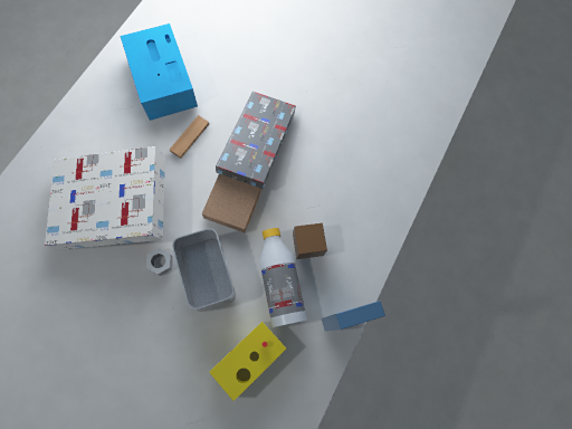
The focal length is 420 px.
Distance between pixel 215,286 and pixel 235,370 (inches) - 6 inches
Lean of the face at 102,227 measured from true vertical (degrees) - 77 deg
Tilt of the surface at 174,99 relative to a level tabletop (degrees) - 89 deg
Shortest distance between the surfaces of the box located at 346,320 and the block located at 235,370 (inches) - 3 inches
